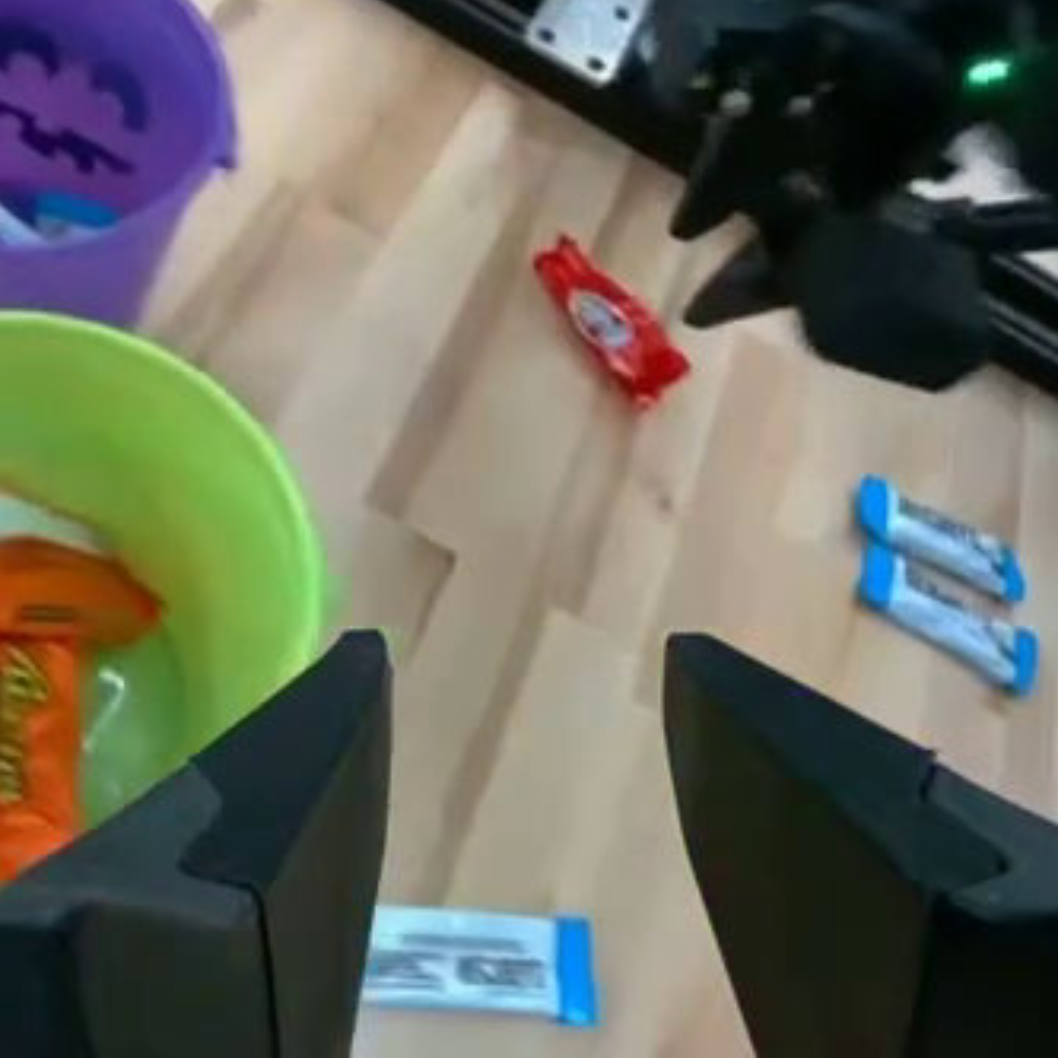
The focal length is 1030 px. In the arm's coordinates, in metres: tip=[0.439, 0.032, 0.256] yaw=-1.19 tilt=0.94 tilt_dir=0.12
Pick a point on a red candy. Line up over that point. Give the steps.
Red candy: pixel (611, 319)
Going straight down, the gripper lands at: (191, 961)
Error right in the image ≈ 0.152 m
Error up in the image ≈ 0.274 m
Image right, in the arm's axes = (cos(yaw), sin(yaw)) = (cos(-1.19), sin(-1.19)) = (0.372, -0.928)
Image up, in the arm's axes = (-sin(yaw), cos(yaw)) = (0.928, 0.372)
Move = error right · image right + error up · image up = 0.152 · (0.372, -0.928) + 0.274 · (0.928, 0.372) = (0.311, -0.039) m
Goal = tip + move = (0.439, 0.032) + (0.311, -0.039) = (0.750, -0.007) m
Distance to move = √(0.311² + (-0.039)²) = 0.313 m
Already lined up (within 0.02 m)? 0.313 ≥ 0.02, so no
